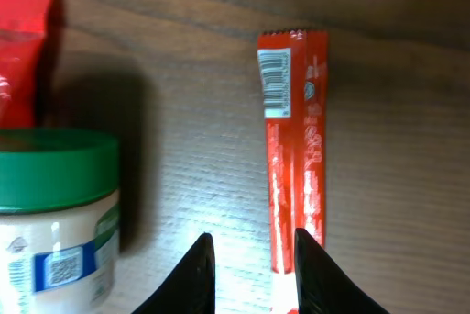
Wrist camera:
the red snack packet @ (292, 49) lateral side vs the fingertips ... right
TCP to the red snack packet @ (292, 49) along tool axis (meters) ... 0.078
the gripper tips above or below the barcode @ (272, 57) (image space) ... below
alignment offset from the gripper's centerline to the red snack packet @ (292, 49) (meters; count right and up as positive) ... [0.022, 0.055]
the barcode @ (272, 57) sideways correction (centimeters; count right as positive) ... 1.2
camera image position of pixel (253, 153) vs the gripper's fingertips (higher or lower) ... higher
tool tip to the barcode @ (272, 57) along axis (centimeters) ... 7.8
